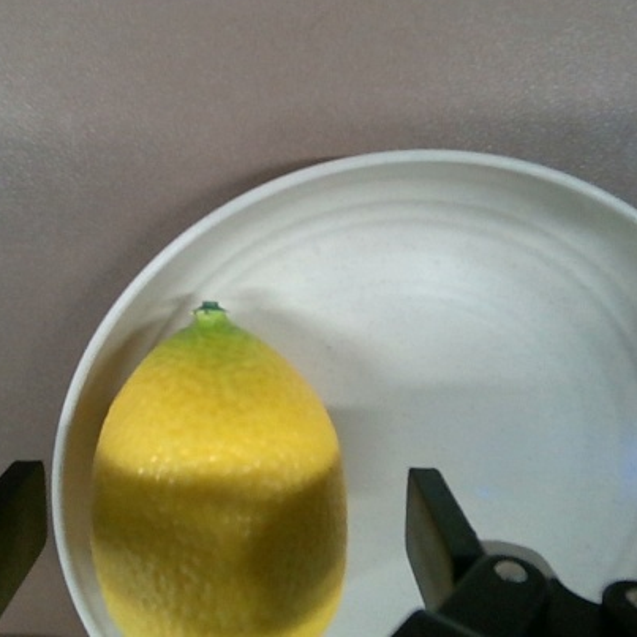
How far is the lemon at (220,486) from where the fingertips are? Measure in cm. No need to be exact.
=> 4
